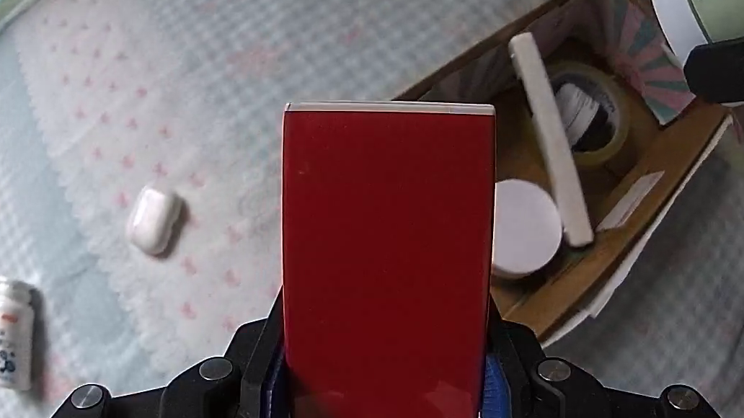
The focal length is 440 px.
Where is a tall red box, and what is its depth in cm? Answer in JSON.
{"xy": [386, 296], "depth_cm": 8.2}
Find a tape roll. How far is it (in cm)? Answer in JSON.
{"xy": [594, 122], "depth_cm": 33.9}
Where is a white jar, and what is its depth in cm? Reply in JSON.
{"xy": [522, 224], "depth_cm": 30.2}
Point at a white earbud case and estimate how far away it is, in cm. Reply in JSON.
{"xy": [155, 218], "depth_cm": 34.1}
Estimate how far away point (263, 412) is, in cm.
6.9
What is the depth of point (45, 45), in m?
0.418
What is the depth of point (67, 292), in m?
0.329
